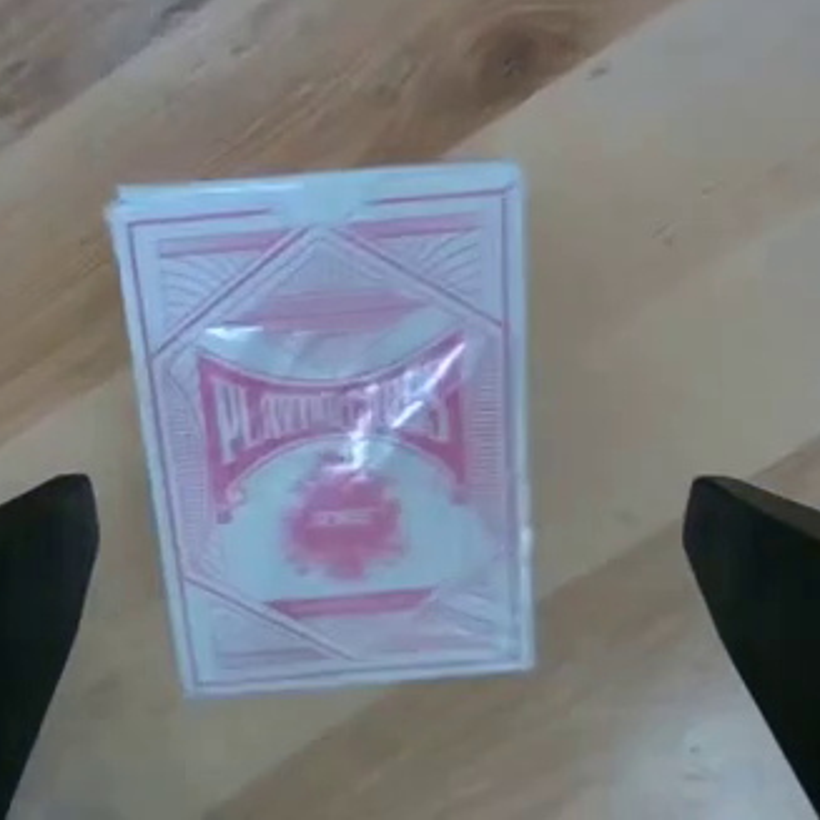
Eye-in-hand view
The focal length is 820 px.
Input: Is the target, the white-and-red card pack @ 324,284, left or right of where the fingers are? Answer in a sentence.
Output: In this image, the white-and-red card pack @ 324,284 sits on the gripper's left.
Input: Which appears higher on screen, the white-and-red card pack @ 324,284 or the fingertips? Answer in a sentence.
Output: In the image, the white-and-red card pack @ 324,284 appears higher than the fingertips.
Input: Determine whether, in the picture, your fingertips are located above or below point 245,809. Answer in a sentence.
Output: In the picture, the fingertips are above point 245,809.
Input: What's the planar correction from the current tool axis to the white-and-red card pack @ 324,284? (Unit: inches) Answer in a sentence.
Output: To line the gripper up with the white-and-red card pack @ 324,284 in its own frame, it should move 0.4 inches to the left and 1.0 inches up.
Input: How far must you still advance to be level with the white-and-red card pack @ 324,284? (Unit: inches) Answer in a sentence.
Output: For the fingertips to be even with the white-and-red card pack @ 324,284, the arm must advance 1.2 inches.
